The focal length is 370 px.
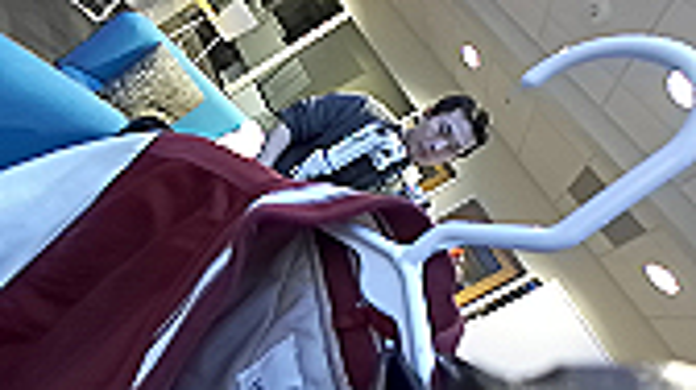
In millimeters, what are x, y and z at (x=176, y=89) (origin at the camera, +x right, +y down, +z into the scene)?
(-762, -530, 1690)

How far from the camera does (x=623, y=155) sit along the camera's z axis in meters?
2.264

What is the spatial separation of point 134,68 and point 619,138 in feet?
8.871

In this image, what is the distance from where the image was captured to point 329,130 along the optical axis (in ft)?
3.747

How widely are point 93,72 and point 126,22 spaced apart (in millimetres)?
250

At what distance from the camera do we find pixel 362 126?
112.9 cm

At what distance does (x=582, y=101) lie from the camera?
239.1 cm

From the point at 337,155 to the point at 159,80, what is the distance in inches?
44.05

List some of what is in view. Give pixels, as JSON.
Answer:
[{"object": "garment", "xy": [126, 275]}, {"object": "person", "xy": [358, 134]}, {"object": "sofa", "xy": [47, 97]}]

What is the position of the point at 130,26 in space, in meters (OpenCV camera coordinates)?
(-0.890, -0.747, 1.546)

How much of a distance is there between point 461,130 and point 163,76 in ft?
4.287

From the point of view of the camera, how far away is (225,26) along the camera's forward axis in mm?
3510

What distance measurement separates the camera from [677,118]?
1.932m

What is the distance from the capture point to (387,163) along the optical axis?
3.199 ft

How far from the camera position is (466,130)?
109.5 centimetres
